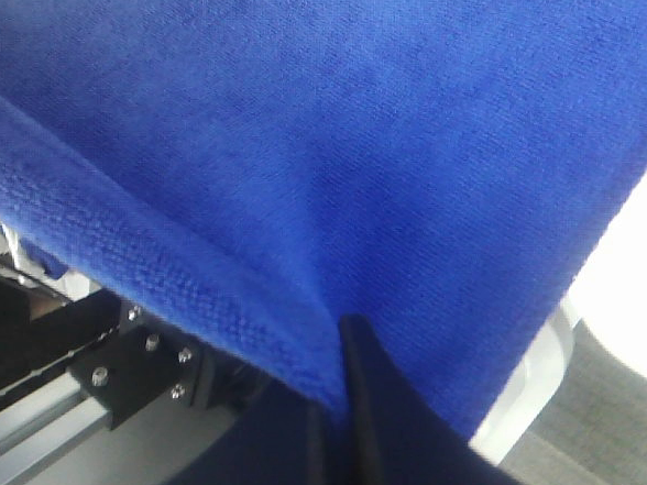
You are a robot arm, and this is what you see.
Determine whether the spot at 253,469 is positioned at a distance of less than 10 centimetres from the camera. Yes
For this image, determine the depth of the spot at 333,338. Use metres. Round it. 0.11
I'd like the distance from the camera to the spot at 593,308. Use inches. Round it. 10
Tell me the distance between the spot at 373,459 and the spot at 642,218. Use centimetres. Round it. 20
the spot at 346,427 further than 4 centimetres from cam Yes
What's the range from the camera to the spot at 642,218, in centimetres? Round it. 22
